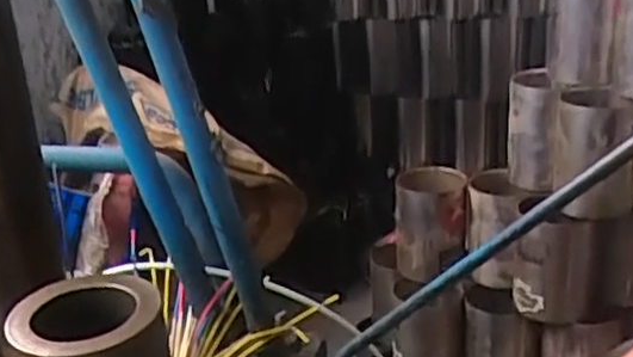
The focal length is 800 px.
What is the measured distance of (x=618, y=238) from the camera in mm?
951

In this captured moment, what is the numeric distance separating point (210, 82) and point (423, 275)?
27.91 inches

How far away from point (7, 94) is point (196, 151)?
193mm

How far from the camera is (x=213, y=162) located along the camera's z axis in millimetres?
668

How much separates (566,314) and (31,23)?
100.7cm

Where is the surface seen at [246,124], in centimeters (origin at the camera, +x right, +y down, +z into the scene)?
(-15.1, -11.5, 171.6)

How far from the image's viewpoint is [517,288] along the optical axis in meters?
1.00

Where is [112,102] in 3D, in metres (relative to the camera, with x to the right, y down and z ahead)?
(-0.172, -0.065, 0.667)

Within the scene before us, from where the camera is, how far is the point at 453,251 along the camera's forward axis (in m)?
1.08

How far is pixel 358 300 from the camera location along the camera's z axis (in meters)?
1.51

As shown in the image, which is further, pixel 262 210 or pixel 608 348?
pixel 262 210

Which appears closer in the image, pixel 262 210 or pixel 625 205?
pixel 625 205

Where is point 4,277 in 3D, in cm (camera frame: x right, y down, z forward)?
(-21.0, 6.7, 52.3)

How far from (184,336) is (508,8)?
1.06 metres

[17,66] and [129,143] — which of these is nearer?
[17,66]

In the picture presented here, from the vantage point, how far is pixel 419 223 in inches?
42.81

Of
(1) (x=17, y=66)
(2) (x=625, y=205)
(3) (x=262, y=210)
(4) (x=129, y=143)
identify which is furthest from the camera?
(3) (x=262, y=210)

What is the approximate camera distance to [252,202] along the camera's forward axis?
1.25 m

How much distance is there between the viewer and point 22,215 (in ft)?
1.73

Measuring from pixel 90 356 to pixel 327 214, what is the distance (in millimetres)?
1117

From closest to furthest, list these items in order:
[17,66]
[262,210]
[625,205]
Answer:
[17,66], [625,205], [262,210]

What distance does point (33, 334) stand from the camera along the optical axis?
1.397 feet

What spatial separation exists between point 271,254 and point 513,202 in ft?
1.61
